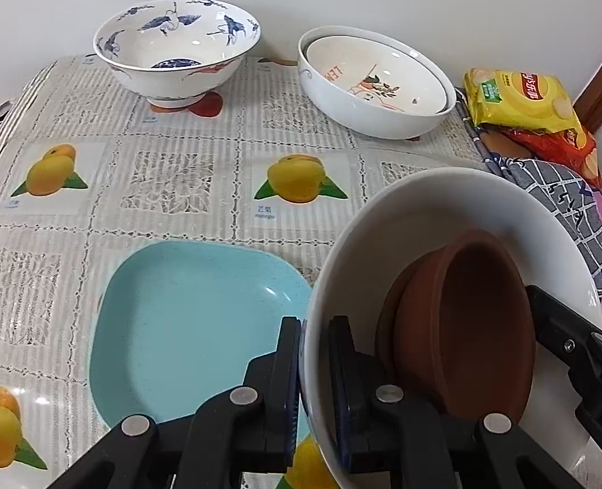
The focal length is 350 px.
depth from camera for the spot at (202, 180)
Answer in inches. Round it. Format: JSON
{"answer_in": 12}
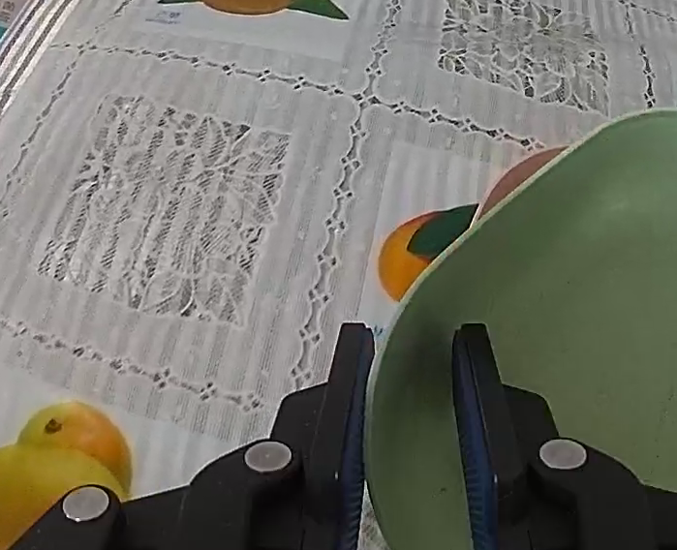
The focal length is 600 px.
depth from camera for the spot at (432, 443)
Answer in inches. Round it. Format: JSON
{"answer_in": 5}
